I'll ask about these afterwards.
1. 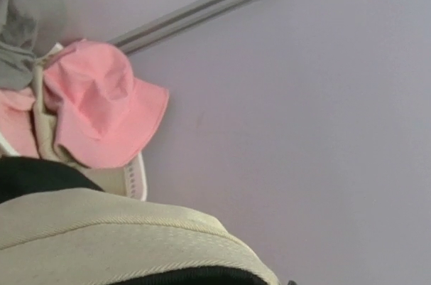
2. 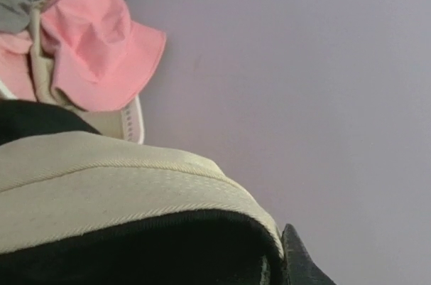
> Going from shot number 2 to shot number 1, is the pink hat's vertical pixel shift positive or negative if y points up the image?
negative
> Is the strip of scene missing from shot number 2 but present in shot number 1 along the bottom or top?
top
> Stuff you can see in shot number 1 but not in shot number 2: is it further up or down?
up
